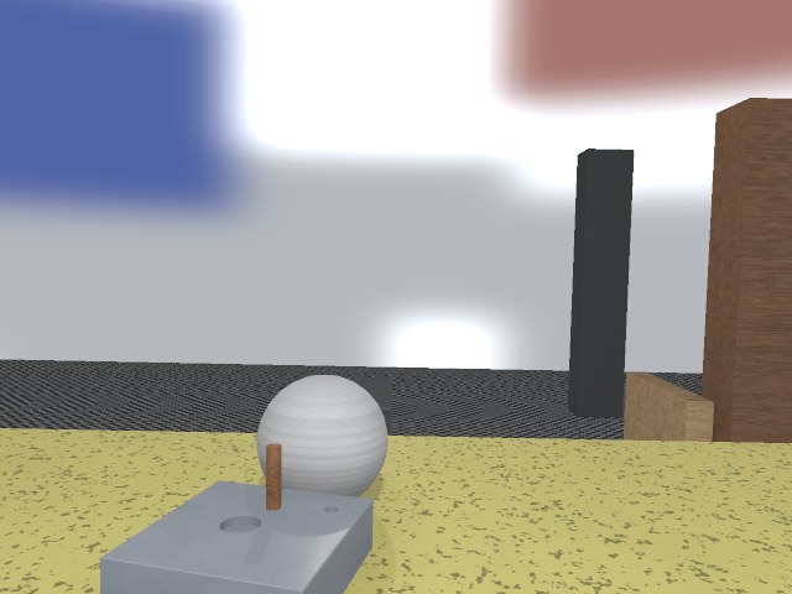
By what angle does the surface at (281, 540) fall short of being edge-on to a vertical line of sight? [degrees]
90
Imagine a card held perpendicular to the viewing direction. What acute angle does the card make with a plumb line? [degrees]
3
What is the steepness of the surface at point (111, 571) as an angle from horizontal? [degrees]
90
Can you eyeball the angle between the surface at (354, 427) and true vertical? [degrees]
26
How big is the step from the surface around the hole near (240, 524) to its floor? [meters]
0.004
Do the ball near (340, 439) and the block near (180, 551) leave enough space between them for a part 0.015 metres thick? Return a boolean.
false
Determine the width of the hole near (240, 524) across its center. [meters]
0.016
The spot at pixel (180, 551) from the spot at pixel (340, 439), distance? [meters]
0.088
